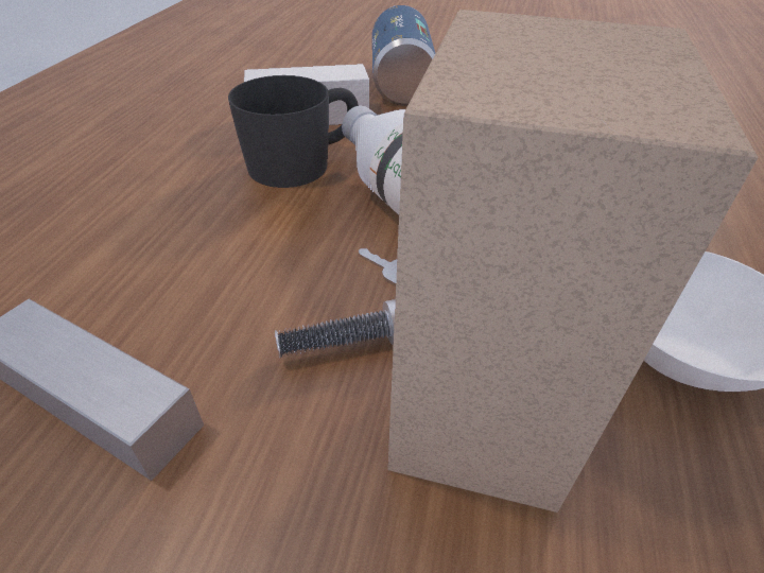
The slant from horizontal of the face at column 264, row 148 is 86 degrees.
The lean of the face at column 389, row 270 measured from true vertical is 88 degrees.
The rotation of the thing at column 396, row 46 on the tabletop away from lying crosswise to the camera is 89 degrees.
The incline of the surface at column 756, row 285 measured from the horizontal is 72 degrees.
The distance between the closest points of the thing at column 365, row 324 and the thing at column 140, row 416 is 1.9 inches.
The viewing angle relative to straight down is 47 degrees.
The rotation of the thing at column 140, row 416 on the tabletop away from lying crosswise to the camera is 30 degrees.
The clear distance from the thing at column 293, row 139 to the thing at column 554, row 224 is 7.0 inches.
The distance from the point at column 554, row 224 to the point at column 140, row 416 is 7.4 inches.
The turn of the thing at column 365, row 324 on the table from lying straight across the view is 15 degrees.
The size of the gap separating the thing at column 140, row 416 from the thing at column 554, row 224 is 3.7 inches.
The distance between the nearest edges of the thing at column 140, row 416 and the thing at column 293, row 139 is 7.3 inches.
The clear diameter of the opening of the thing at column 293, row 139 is 2.9 inches.
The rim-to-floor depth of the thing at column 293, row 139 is 2.3 inches.
